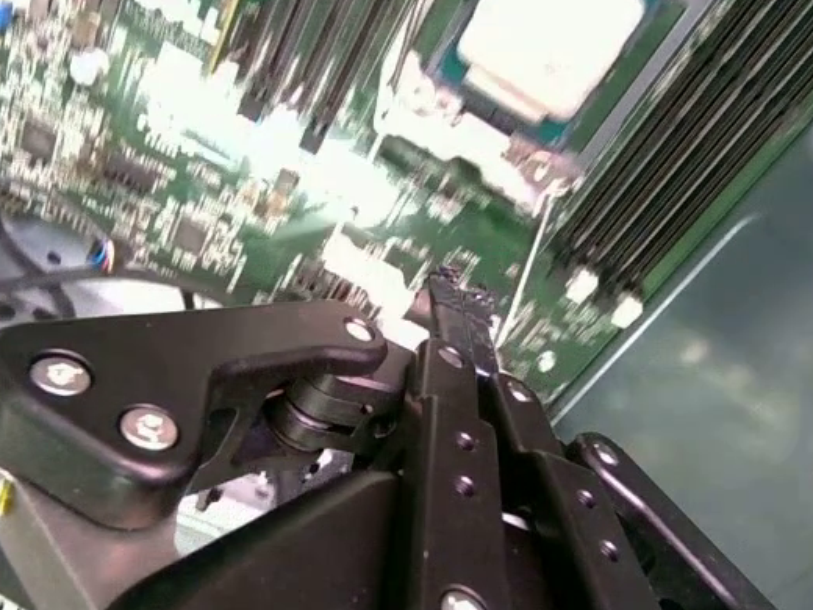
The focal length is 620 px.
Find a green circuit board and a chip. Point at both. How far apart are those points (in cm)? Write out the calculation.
Green circuit board: pixel (233, 215), depth ≈ 22.6 cm
Chip: pixel (39, 141), depth ≈ 21.3 cm
Gap across the image ≈ 6.8 cm
Depth gap = 22.6 − 21.3 = 1.3 cm
Total distance = √(gap across the image² + depth gap²) = √(6.8² + 1.3²) = 6.9 cm
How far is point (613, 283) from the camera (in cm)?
22.0
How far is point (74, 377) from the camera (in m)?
0.07
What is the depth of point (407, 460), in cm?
8.9
